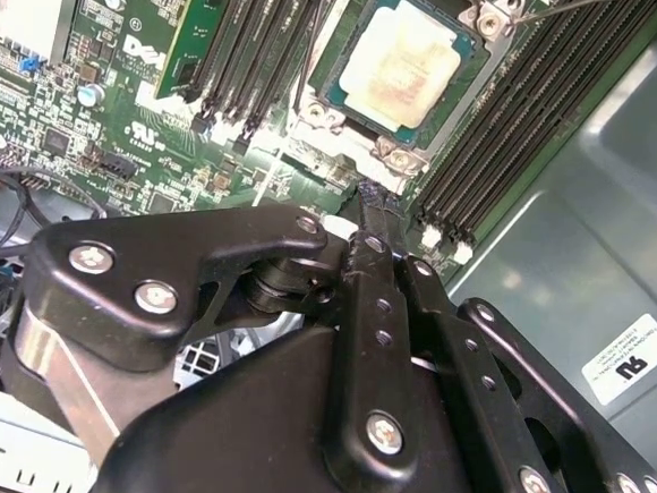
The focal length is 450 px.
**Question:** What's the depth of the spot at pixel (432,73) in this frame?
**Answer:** 19.5 cm

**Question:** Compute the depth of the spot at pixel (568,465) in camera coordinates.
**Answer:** 9.0 cm

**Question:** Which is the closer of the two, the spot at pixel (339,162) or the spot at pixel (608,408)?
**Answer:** The spot at pixel (608,408)

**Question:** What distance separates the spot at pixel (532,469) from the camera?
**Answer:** 6.8 cm

